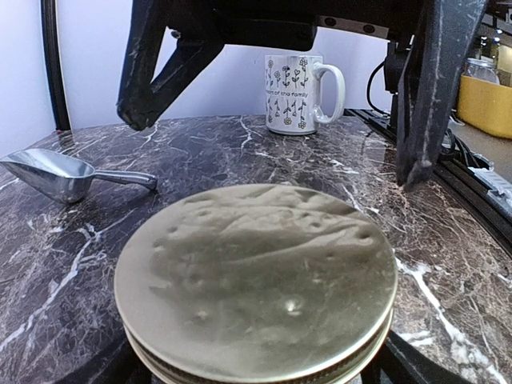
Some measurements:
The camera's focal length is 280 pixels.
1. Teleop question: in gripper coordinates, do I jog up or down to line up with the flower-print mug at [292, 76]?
up
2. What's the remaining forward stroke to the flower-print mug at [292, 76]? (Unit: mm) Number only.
328
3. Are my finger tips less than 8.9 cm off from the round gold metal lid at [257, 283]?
yep
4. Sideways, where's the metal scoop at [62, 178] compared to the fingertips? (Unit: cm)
17.1 left
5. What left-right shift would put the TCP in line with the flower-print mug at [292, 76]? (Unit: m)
0.056 right
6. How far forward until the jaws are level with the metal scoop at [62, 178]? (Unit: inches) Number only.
5.2
